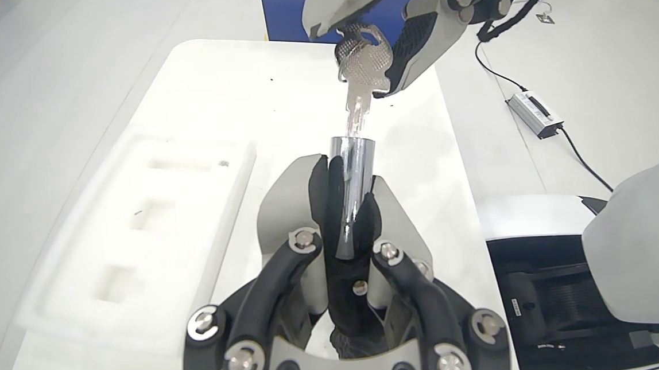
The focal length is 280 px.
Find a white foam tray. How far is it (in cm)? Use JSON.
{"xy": [137, 253], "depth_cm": 33.3}
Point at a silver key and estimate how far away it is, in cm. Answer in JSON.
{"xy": [364, 62], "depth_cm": 11.2}
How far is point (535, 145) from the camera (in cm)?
136.1
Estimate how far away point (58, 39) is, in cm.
158.2
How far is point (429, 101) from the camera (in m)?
0.561
